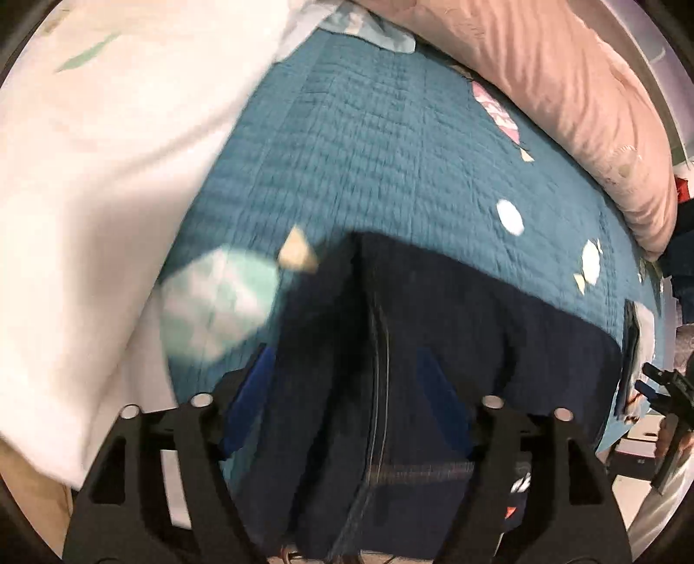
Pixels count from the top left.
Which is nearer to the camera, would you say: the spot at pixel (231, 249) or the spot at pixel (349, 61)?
The spot at pixel (231, 249).

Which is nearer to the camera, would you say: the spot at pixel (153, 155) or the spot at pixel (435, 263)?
The spot at pixel (153, 155).

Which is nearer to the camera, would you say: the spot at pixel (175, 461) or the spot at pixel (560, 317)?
The spot at pixel (175, 461).

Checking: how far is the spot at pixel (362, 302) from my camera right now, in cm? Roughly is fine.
18 centimeters.

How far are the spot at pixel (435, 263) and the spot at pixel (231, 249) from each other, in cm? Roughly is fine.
15 centimeters.

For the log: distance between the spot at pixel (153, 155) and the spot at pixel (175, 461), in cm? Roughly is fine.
19 centimeters.

